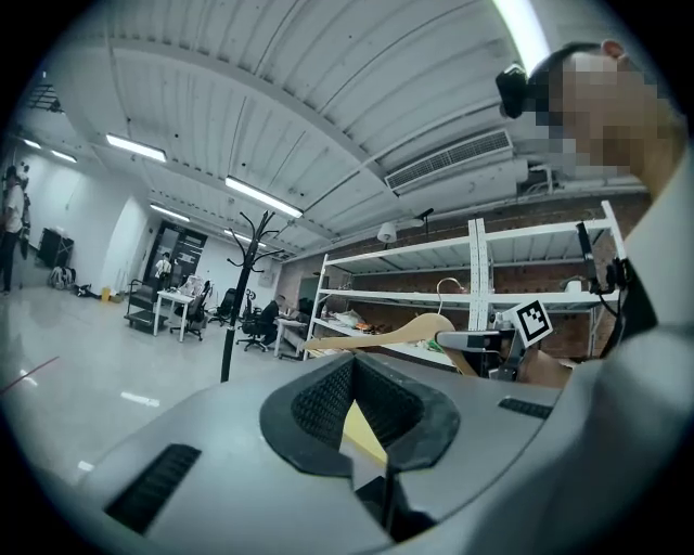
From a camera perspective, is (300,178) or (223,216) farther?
(223,216)

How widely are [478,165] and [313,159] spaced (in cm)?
182.9

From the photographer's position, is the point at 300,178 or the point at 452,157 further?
the point at 300,178

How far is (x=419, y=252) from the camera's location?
144.8cm

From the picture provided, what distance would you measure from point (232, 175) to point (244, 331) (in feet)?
9.771

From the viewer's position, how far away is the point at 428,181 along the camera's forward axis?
1.504 metres

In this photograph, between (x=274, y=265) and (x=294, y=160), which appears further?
(x=274, y=265)

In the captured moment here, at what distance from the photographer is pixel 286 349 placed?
3.546 meters

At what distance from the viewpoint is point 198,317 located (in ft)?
8.096

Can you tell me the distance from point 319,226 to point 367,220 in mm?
1138

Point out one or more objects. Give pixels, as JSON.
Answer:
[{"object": "hanger", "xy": [401, 332]}]

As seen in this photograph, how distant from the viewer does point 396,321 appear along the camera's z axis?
2.028 metres

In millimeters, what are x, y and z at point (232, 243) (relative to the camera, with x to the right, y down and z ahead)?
(-4227, -1211, 5128)

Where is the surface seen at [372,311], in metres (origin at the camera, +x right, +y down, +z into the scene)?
(0.337, 0.514, 2.355)

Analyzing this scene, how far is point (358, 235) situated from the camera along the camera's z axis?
3.067 meters

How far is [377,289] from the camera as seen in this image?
2.388 m

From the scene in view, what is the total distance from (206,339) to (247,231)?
120.96 inches

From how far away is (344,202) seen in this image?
8.372 ft
